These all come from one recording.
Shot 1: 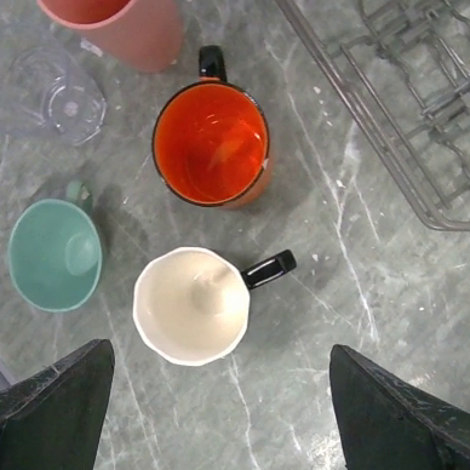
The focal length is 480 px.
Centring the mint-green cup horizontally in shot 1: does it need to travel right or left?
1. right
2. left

1

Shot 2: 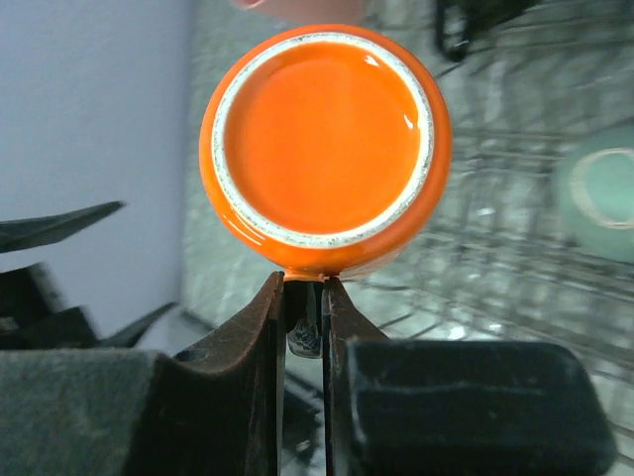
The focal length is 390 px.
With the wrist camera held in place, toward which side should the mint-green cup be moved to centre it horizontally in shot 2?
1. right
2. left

2

